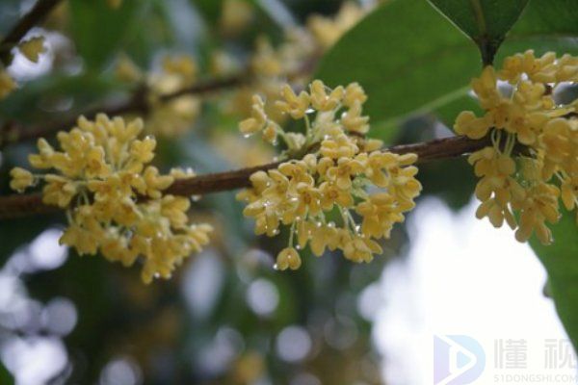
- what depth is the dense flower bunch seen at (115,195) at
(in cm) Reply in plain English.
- From the look of it, the dense flower bunch seen at (115,195) is 21.4cm from the camera.
